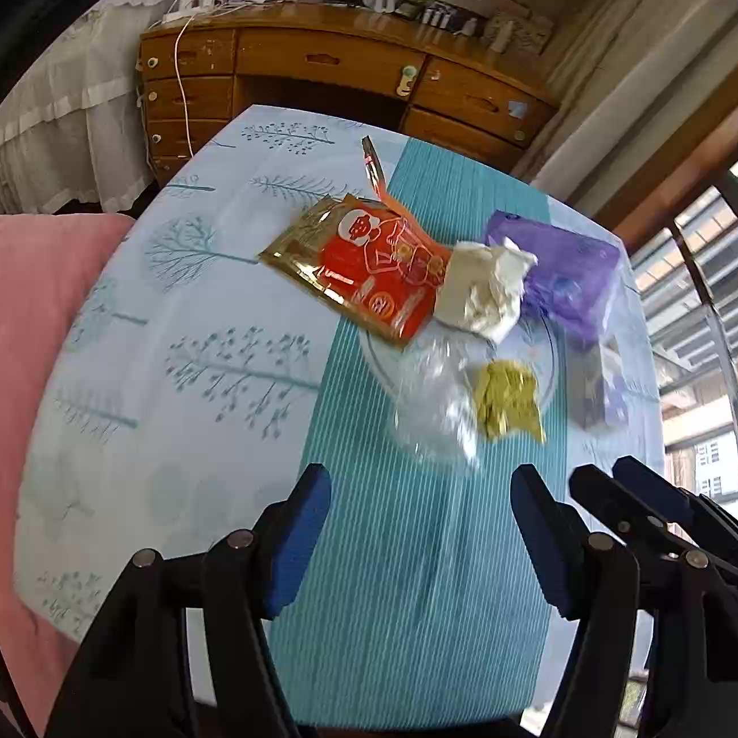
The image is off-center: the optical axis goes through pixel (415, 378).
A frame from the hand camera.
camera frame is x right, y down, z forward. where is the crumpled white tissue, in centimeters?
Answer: (5.2, -6.9, 24.8)
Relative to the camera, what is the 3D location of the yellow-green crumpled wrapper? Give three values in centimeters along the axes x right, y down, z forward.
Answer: (6.7, 1.2, 25.5)
